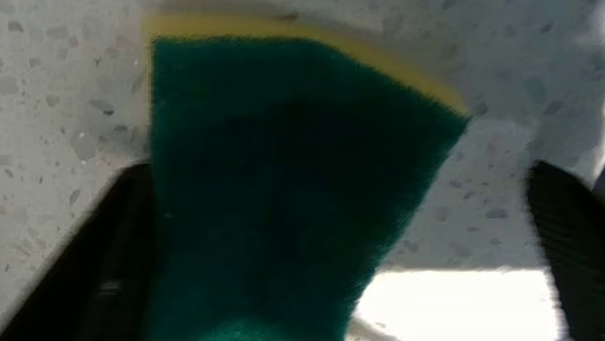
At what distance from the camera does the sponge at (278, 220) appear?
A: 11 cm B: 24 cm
A: 11 cm
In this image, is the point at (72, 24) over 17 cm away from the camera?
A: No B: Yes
A: No
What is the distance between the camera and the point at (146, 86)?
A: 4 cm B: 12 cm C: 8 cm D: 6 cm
B: 12 cm
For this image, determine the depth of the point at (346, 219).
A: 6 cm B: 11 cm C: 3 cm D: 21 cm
B: 11 cm
